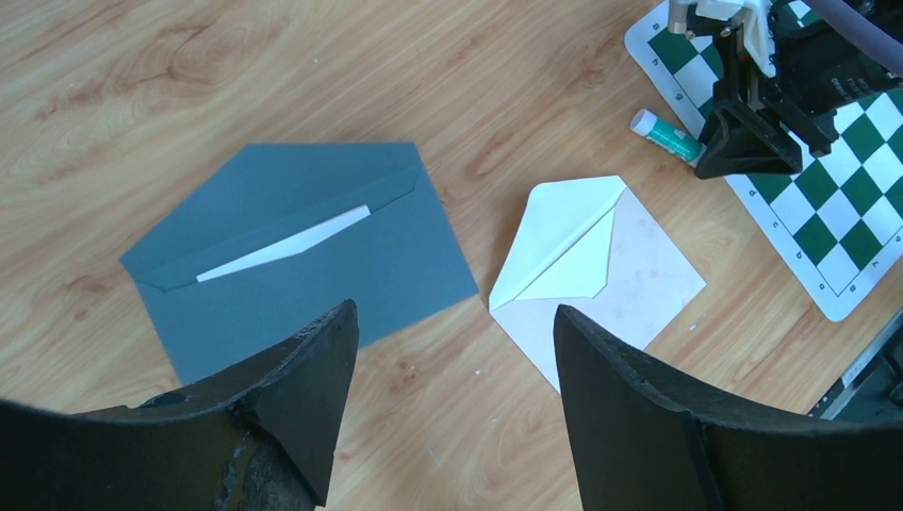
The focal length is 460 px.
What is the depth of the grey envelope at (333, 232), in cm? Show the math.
Actual size ≈ 21.9 cm
Edge pixels: (150, 316), (432, 188)
Size in the image = √((432 - 150)² + (316 - 188)²) = 310 px
Depth = focal length × actual size / size in the image = 460 × 21.9 / 310 = 32.5 cm
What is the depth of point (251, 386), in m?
0.08
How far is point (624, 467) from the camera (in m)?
0.09
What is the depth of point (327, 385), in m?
0.11
